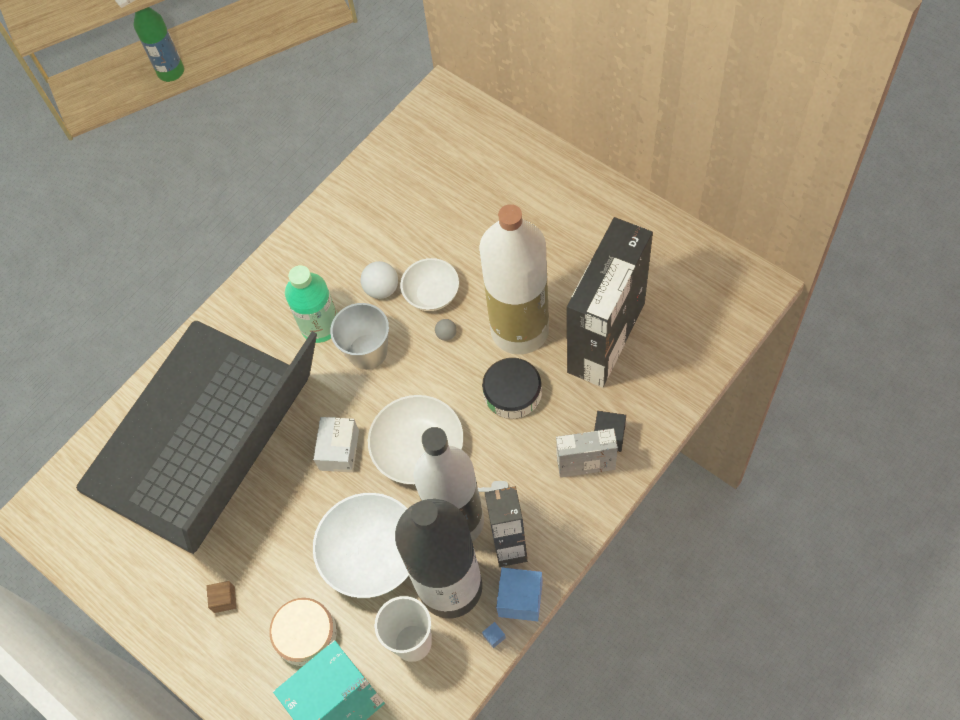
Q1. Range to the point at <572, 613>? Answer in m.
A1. Around 2.46 metres.

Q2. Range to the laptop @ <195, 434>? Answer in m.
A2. It's 1.70 metres away.

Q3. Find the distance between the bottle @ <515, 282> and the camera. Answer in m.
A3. It's roughly 1.55 metres from the lens.

